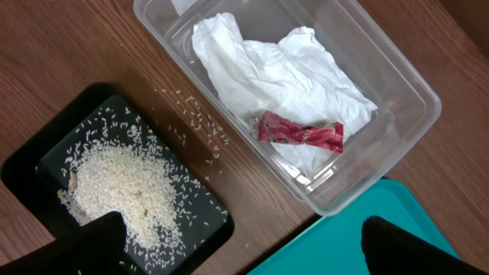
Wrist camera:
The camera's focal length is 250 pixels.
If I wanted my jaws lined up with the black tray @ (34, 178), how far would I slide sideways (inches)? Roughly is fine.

Left: 12 inches

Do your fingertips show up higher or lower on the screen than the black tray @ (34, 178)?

Lower

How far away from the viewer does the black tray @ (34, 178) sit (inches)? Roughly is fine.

14 inches

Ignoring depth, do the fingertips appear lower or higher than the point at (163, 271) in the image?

Higher

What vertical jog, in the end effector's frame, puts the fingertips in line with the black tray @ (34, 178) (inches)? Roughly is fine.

Down: 5 inches

